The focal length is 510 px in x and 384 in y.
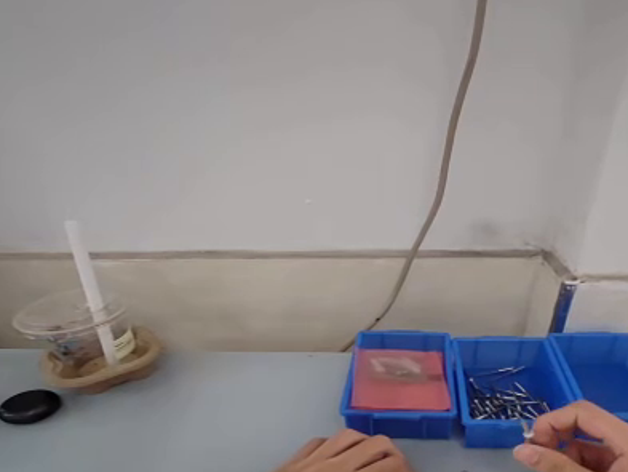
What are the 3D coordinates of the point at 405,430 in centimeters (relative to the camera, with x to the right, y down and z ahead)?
(7.7, 22.2, 39.6)

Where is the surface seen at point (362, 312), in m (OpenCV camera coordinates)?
(0.062, 0.130, 0.632)

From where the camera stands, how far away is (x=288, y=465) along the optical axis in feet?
1.09

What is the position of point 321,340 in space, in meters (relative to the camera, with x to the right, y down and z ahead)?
(0.010, 0.190, 0.675)

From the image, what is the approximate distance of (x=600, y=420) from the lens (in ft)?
0.91

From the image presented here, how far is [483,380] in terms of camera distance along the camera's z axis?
46.5 cm

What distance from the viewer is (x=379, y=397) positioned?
15.47 inches

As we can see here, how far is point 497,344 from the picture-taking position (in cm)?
48.4

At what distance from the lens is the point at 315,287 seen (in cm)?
62.7

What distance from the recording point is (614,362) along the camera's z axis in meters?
0.47

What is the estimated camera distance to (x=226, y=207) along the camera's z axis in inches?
24.09

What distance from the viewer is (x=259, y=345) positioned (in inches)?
27.31
